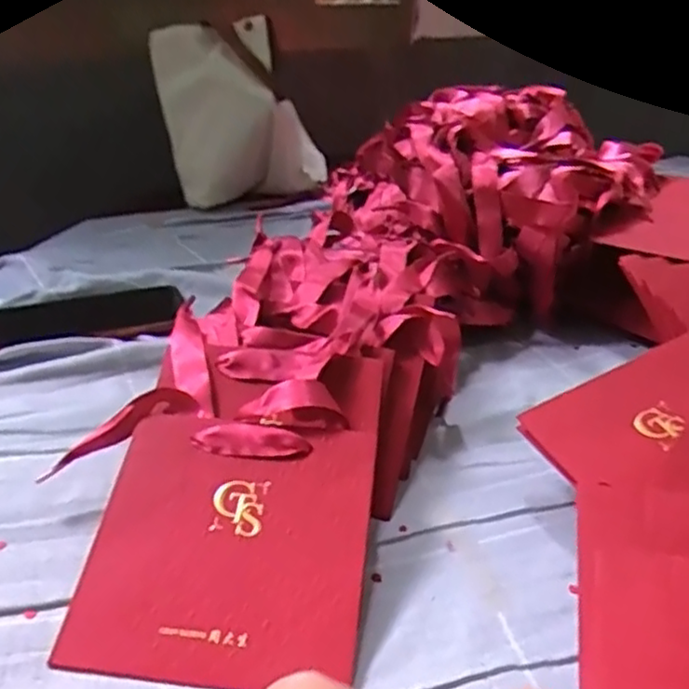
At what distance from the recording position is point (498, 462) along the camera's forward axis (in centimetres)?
45.7

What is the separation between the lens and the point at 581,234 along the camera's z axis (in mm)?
591

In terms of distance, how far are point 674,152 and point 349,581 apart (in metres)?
1.10

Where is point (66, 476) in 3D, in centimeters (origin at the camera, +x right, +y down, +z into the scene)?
(-16.5, 7.8, 40.6)

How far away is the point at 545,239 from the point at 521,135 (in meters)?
0.17

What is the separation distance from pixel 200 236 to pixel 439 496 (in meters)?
0.48

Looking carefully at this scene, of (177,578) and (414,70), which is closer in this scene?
(177,578)

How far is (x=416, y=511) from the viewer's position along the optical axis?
1.360 feet

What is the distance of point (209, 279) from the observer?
2.143 ft

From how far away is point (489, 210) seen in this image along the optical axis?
0.58 metres

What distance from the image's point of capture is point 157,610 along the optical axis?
1.073 ft

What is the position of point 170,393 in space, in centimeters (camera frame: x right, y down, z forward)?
(-10.5, 2.9, 41.3)

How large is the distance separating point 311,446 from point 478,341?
25.6 cm

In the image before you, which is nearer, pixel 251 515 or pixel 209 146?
pixel 251 515

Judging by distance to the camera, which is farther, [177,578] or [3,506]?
[3,506]

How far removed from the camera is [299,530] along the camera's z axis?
35.8 centimetres

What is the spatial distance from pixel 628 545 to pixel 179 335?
0.29 meters

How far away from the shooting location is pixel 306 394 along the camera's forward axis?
40.2 centimetres

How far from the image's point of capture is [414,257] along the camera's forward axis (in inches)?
21.03

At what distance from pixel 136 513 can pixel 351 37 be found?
2.897 ft

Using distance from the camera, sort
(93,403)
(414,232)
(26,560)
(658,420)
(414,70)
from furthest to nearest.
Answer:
(414,70), (414,232), (93,403), (658,420), (26,560)

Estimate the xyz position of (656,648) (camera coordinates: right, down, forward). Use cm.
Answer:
(13.1, 12.8, 28.8)

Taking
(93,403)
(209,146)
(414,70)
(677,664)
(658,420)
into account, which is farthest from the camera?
(414,70)
